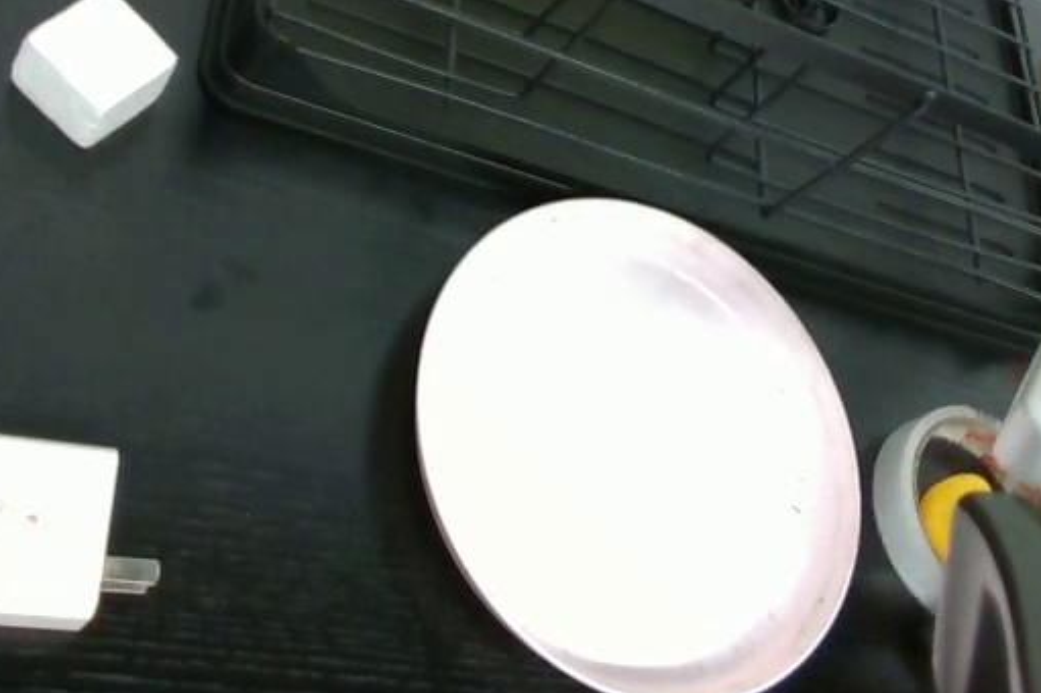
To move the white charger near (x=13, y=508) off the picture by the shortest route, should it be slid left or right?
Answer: left
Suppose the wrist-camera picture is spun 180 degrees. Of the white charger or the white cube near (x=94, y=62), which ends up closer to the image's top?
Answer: the white charger
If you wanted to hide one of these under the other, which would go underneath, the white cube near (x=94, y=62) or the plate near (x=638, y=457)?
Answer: the white cube
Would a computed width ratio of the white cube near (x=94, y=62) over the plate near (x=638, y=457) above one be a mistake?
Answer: yes
